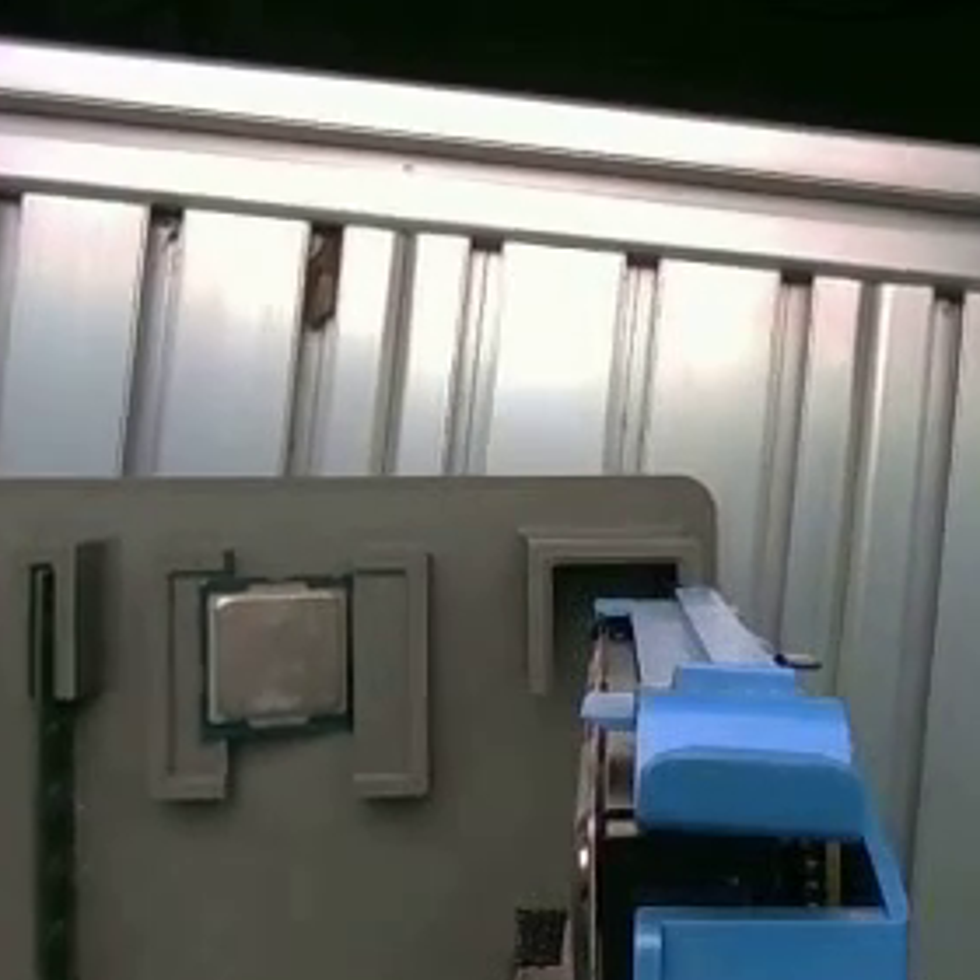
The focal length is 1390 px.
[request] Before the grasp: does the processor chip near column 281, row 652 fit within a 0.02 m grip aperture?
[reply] no
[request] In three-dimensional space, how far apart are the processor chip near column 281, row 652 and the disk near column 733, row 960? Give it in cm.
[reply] 23.6 cm
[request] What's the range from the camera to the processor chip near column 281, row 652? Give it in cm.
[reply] 32.8 cm
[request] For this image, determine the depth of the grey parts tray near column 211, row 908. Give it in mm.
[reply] 333 mm
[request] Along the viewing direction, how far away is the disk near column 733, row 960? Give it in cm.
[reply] 11.0 cm
